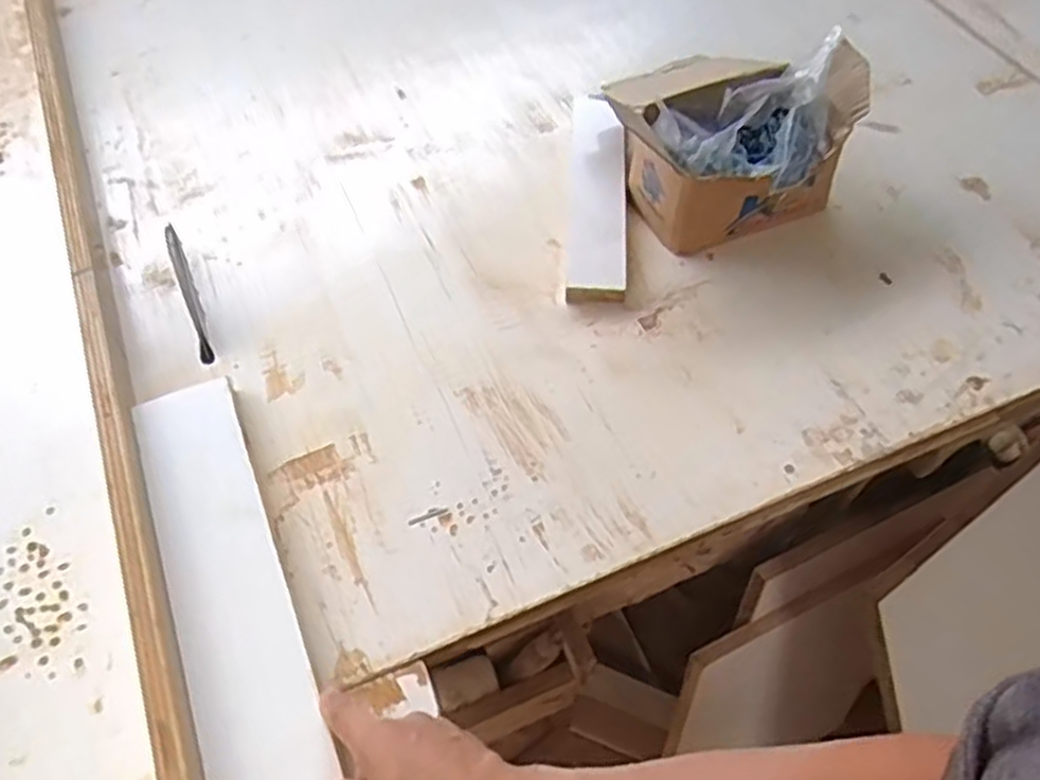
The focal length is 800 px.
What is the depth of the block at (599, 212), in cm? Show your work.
Opposite edges: (596, 97), (595, 301)
Real span ~ 18.9 cm
Span in the image = sqrt((596 - 595)**2 + (301 - 97)**2) = 204 px
Depth = focal length * real span / span in the image = 800 * 18.9 / 204 = 74.1 cm
